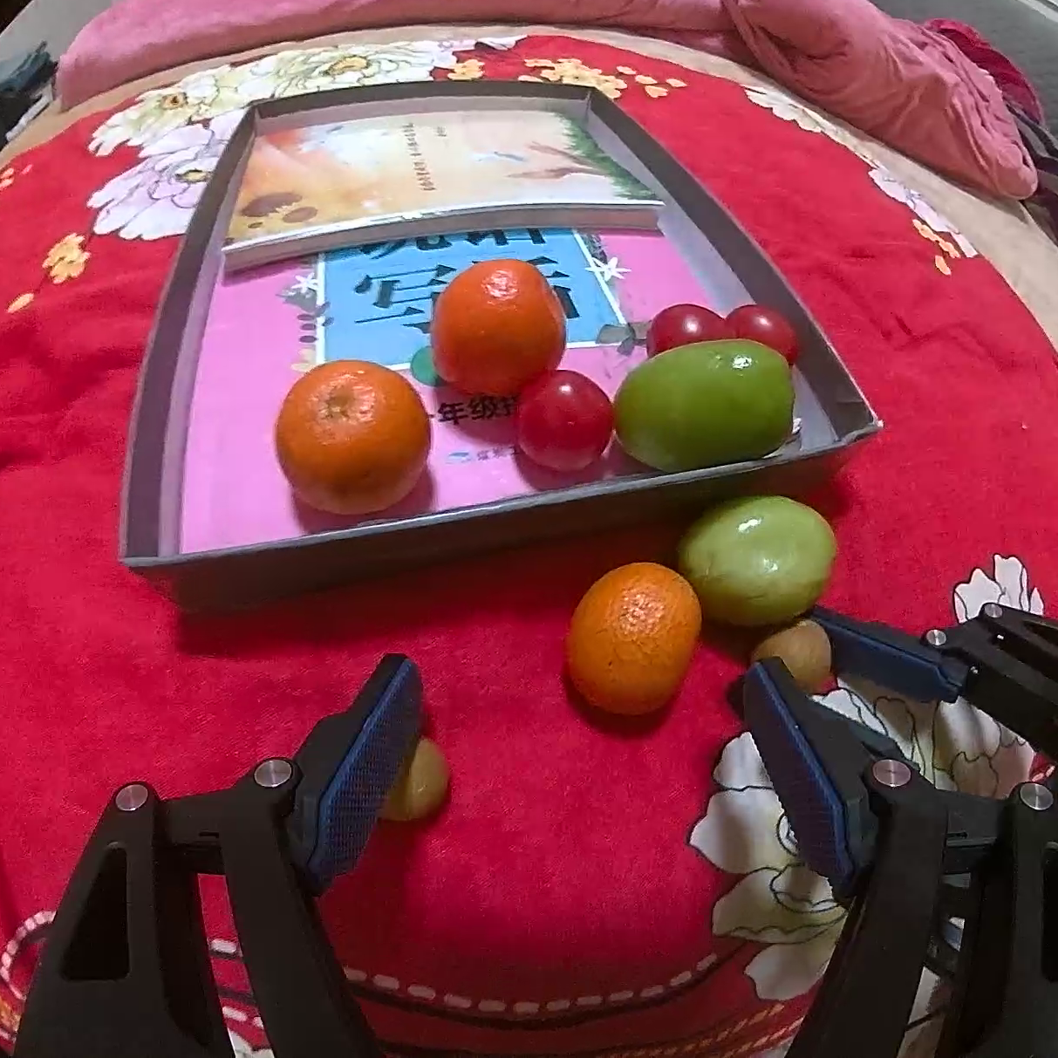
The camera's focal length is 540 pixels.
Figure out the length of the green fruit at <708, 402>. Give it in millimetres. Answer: 51 millimetres.
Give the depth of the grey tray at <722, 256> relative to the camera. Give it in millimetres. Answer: 219 millimetres.
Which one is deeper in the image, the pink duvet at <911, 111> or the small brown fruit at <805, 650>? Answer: The pink duvet.
